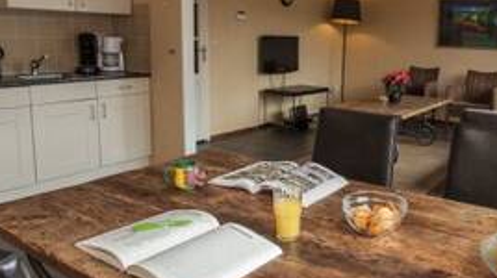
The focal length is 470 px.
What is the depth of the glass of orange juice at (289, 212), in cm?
121.7
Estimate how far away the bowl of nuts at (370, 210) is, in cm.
127.3
